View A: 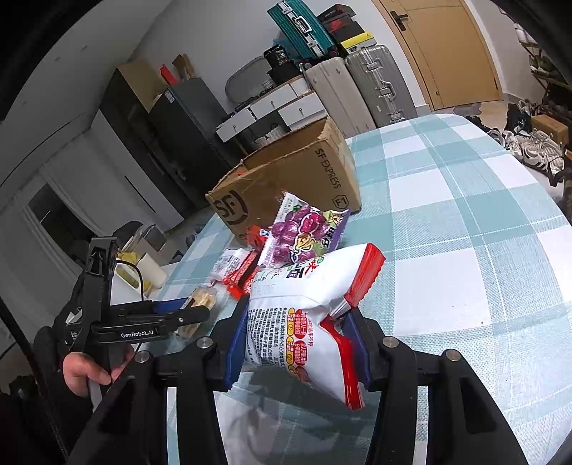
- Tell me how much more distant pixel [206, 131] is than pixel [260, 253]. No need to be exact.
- The gap is 150 centimetres.
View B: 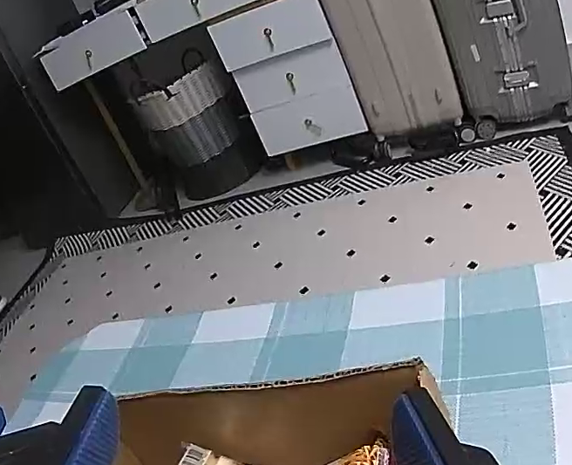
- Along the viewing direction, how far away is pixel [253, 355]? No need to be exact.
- It's about 43 centimetres away.
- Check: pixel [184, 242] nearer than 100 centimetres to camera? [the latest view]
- nope
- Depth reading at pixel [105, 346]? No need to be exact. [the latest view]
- Close to 53 centimetres.
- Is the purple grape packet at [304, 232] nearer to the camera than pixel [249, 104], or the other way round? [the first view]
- The purple grape packet at [304, 232], I think.
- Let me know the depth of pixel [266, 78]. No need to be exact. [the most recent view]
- Maybe 161 centimetres.
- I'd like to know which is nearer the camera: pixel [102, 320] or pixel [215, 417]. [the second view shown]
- Pretty sure it's pixel [215, 417].
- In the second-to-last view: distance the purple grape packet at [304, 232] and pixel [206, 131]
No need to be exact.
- About 207 centimetres, straight-line.
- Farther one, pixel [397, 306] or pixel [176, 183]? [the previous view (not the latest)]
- It's pixel [176, 183].
